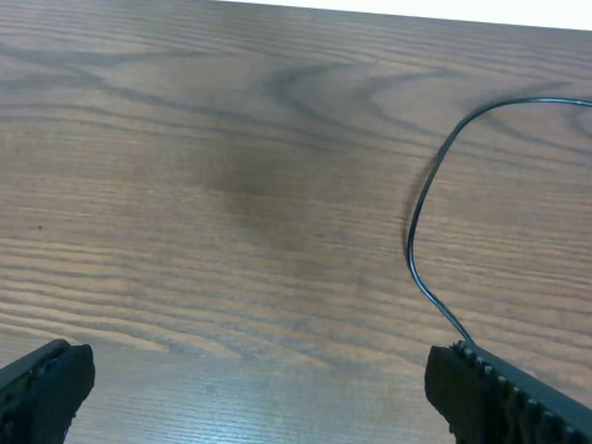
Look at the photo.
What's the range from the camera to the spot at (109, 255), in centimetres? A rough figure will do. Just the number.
34
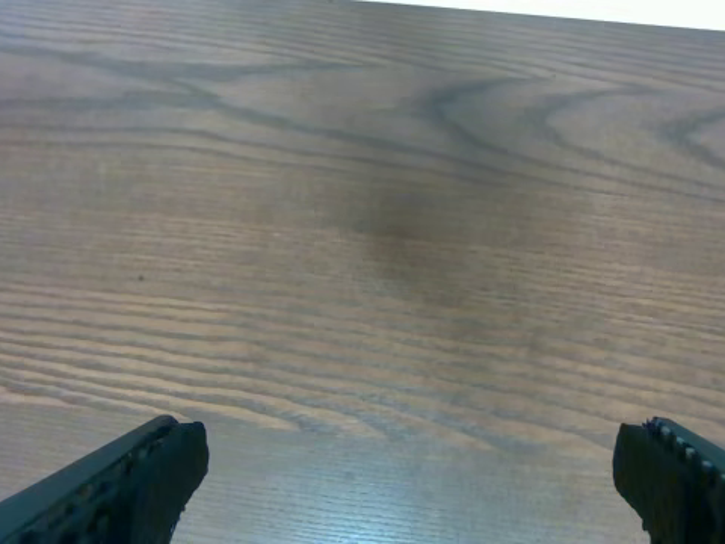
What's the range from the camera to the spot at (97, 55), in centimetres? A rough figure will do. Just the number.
43
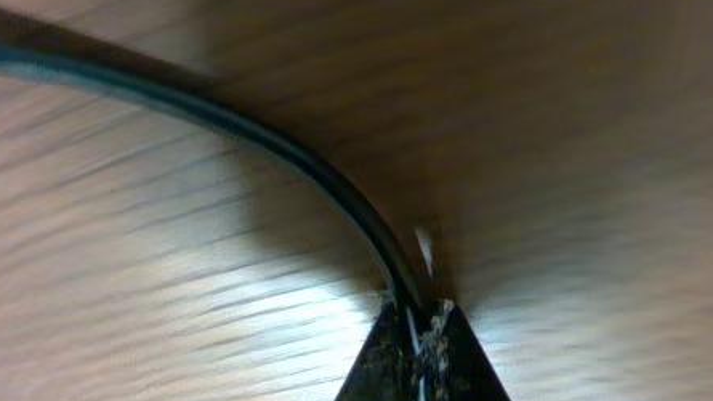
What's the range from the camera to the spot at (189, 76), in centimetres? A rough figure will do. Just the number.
8
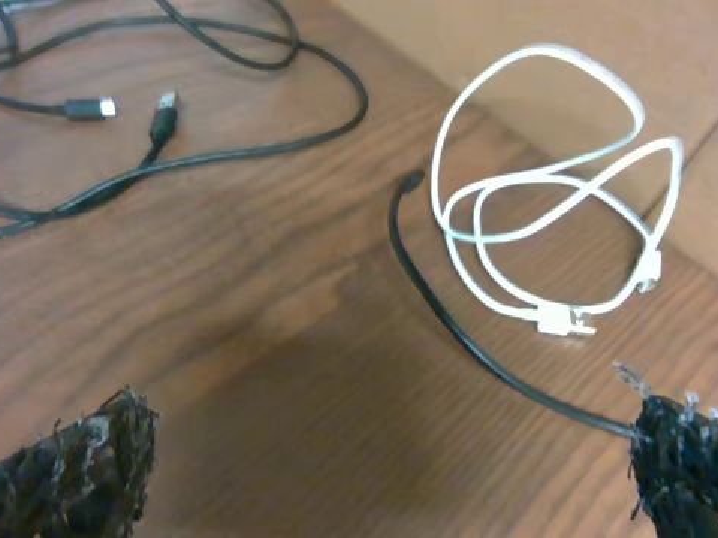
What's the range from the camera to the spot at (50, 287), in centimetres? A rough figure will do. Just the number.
23
